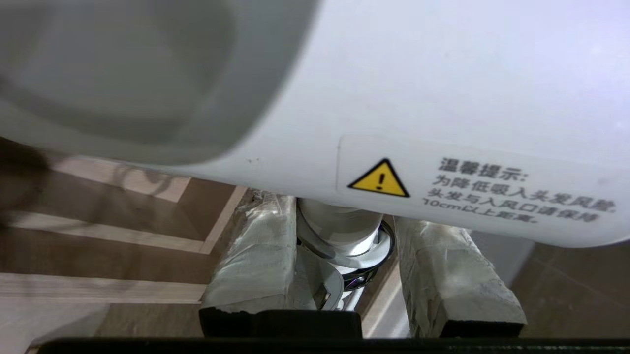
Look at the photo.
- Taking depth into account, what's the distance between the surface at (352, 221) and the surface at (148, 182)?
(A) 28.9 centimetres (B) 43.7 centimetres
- (B) 43.7 centimetres
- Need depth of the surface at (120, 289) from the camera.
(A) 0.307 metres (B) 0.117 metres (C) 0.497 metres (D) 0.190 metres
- (A) 0.307 metres
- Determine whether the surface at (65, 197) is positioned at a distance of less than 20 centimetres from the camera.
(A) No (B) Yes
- (A) No
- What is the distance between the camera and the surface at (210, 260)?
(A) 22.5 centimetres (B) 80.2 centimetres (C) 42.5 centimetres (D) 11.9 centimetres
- (C) 42.5 centimetres
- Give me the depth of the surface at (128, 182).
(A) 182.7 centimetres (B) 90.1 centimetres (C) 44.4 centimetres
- (C) 44.4 centimetres
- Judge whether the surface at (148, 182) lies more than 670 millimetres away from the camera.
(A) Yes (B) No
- (B) No
